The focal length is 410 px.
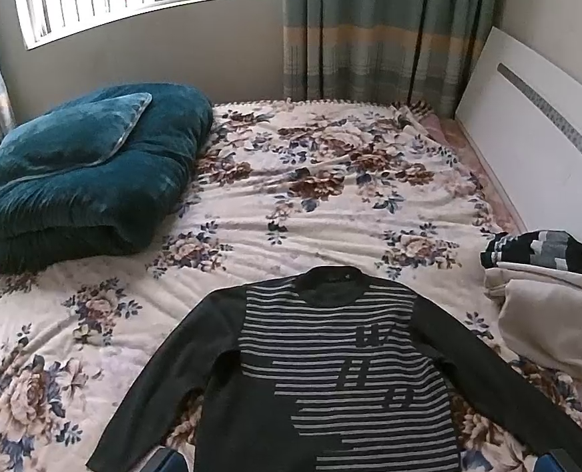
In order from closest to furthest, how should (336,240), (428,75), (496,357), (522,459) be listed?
(522,459) < (496,357) < (336,240) < (428,75)

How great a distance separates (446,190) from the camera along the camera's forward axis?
1206mm

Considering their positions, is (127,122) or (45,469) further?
(127,122)

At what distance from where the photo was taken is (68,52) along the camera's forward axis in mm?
1758

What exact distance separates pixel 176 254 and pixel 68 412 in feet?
1.613

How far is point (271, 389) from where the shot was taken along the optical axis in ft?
2.488

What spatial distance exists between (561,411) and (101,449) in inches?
37.55

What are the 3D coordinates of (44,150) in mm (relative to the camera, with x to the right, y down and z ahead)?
(-799, -321, 1144)

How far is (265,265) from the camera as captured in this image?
102.4 centimetres

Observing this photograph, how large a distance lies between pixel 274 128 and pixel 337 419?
1.112 m

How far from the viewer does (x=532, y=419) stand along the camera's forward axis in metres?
0.651

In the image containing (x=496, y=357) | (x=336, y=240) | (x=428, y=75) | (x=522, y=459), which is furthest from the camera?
(x=428, y=75)

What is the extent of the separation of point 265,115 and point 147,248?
76.0 cm

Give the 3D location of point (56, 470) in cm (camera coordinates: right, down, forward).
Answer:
(-50.5, 42.6, 63.8)

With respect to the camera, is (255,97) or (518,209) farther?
(255,97)

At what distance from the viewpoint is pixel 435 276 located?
37.50 inches

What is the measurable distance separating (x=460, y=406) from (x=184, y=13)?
74.83 inches

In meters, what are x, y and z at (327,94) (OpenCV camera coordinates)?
(0.143, -0.659, 1.817)

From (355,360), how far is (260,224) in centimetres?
48.6

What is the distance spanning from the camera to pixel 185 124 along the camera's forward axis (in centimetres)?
131.4

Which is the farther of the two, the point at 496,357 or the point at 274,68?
the point at 274,68

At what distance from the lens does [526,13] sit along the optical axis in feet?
3.998

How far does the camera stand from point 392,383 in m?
0.744
